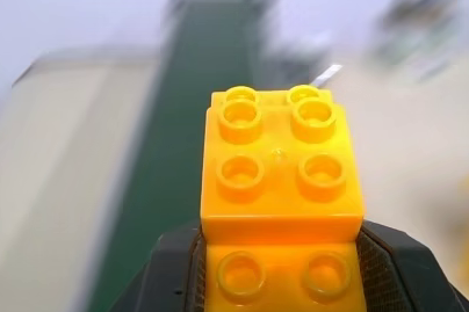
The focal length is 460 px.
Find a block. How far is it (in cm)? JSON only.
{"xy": [283, 208], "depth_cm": 9.2}
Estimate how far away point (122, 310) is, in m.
0.069
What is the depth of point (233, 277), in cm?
9.1
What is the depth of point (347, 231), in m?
0.092
